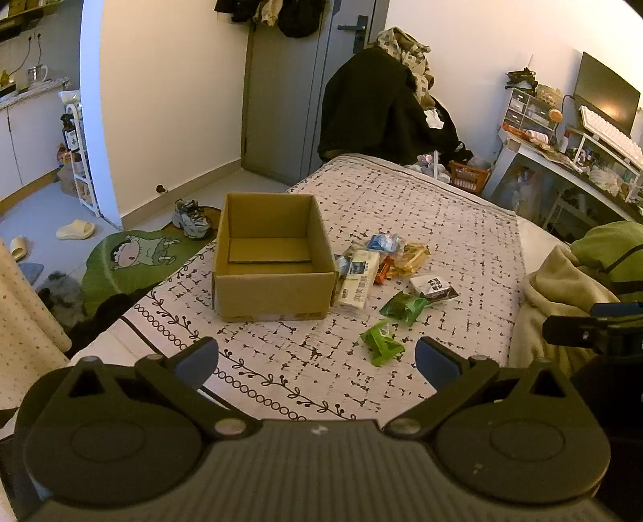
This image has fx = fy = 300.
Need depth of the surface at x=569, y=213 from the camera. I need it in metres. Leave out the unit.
0.921
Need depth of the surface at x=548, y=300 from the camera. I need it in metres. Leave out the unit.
0.363
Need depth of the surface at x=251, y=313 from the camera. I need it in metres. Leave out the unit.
0.380
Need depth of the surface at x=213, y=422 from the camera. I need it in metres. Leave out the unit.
0.060
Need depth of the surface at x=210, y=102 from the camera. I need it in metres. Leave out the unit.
1.339
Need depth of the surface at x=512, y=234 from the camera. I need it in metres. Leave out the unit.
0.661
